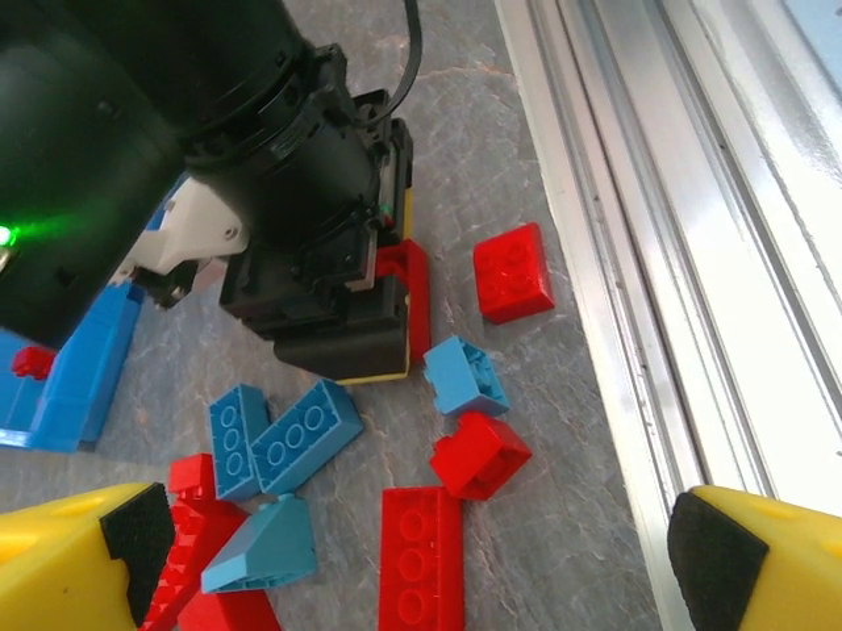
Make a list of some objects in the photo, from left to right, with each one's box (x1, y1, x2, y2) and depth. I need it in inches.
blue toy brick: [201, 494, 317, 593], 10.2 in
blue toy brick: [208, 384, 268, 501], 12.4 in
blue toy brick: [251, 380, 363, 494], 10.9 in
blue toy brick: [425, 337, 509, 417], 9.0 in

